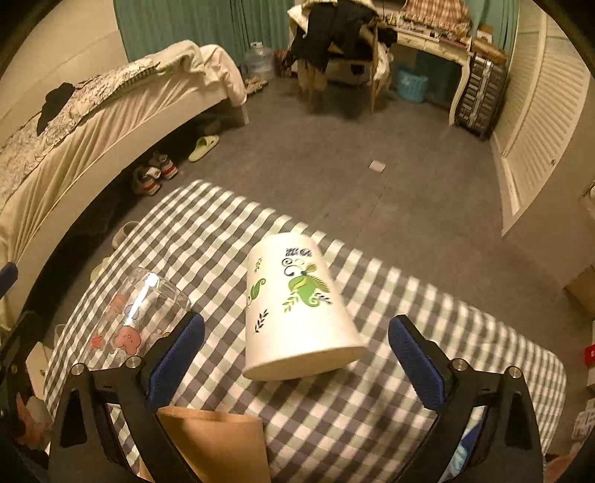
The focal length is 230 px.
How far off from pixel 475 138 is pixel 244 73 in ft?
7.779

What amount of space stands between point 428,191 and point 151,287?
1153mm

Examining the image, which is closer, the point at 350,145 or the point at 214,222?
the point at 214,222

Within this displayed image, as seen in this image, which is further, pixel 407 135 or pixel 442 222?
pixel 407 135

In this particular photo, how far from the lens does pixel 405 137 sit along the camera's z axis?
4.029ft

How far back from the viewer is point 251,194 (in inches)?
38.55

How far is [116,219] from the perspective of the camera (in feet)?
3.162

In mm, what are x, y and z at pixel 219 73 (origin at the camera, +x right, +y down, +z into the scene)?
(-424, -962, 924)

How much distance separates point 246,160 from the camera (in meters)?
1.119

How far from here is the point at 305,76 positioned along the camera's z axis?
4.363 feet

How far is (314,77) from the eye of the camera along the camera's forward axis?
1.299m

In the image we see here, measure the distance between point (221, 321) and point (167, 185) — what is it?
45.78 inches

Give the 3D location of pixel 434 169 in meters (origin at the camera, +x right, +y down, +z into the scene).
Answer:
(0.763, -0.446, 1.058)

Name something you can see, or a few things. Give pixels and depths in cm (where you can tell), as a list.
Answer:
- brown paper cup (219, 446)
- checkered tablecloth (409, 409): 12.4 cm

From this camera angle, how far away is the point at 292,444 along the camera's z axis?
0.117 meters

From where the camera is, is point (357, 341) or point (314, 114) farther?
point (314, 114)

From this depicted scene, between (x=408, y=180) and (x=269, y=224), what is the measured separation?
40.36 inches

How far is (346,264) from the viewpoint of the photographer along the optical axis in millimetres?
191
